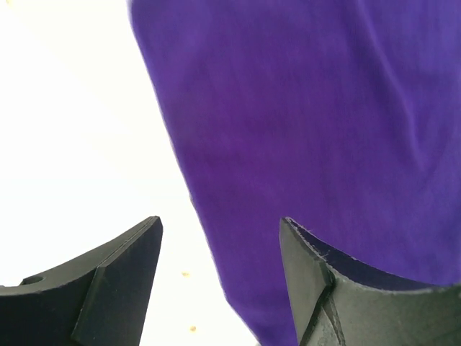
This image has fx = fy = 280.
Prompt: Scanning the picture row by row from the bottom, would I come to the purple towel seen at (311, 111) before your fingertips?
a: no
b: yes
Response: a

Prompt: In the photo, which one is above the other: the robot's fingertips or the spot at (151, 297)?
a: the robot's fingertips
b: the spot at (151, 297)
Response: a

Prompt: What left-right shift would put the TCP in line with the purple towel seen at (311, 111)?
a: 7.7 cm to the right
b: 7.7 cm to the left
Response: a

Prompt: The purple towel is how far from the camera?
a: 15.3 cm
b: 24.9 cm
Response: b

